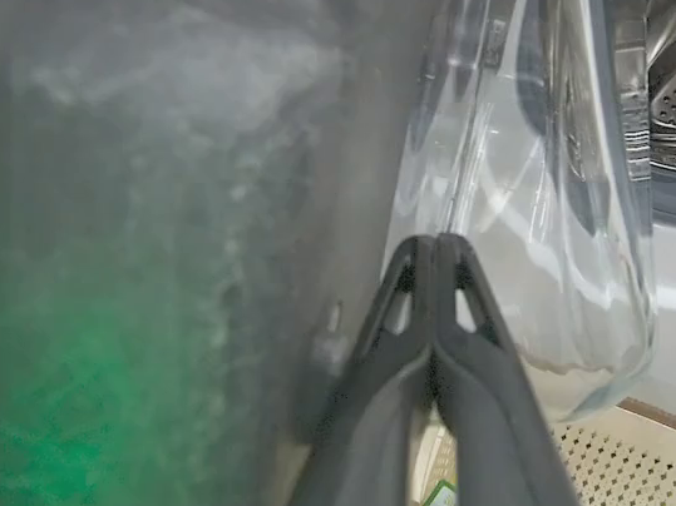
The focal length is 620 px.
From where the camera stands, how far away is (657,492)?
56.2 cm

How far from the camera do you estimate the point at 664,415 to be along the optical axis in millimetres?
526

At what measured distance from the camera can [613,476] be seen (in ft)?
1.903

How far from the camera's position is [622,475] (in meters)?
0.574

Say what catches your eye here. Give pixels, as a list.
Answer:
- glass (556, 97)
- door (29, 219)
